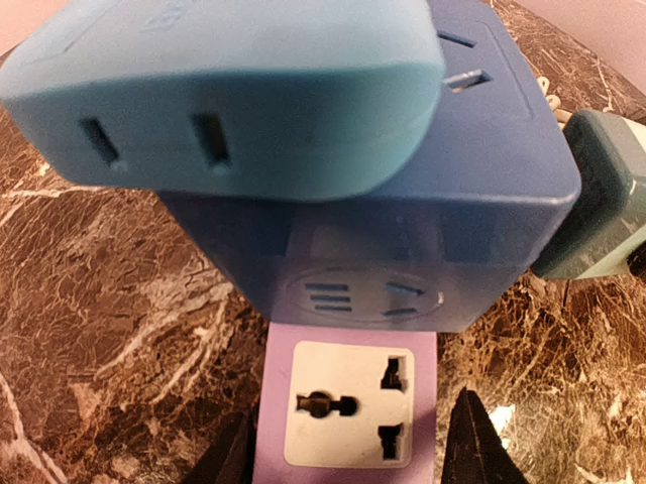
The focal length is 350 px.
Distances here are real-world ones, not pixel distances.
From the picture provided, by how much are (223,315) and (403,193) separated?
3.91 inches

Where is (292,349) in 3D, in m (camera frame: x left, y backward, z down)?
(0.006, -0.088, 0.028)

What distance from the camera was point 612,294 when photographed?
0.141m

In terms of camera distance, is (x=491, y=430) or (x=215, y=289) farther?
(x=215, y=289)

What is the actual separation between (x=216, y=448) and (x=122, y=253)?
0.308 feet

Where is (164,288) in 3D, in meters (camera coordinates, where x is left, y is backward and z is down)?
(0.058, -0.125, 0.018)

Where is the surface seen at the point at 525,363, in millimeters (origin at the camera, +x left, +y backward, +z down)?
(-89, -122, 51)

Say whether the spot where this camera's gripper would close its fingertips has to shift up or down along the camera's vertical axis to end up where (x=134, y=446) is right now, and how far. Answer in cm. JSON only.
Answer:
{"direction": "down", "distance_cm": 1.8}

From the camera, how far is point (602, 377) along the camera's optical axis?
0.119 meters

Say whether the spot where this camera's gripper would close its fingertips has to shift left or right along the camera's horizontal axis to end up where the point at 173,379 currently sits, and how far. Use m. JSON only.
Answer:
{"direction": "left", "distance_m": 0.053}

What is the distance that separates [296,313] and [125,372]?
77 millimetres

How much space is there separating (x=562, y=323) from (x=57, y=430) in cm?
22.1

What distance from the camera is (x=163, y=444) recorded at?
0.099 meters

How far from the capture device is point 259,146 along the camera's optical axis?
0.034m

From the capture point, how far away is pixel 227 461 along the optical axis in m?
0.068

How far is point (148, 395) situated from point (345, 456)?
0.074 metres

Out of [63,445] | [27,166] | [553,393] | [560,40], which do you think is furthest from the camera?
[560,40]

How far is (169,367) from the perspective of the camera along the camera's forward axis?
0.367 ft

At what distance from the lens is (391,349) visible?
89 mm

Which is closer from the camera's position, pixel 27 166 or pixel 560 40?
pixel 27 166

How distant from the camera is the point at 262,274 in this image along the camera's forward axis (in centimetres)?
6.6

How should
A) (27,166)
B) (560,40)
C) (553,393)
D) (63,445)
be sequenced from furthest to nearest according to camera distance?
(560,40), (27,166), (553,393), (63,445)

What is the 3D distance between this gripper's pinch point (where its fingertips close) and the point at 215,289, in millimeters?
64

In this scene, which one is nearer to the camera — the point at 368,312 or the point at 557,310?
the point at 368,312

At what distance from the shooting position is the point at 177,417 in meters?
0.104

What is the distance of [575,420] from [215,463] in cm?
14.9

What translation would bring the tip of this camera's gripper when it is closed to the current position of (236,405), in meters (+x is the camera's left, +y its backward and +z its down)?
(0.029, -0.016, 0.002)
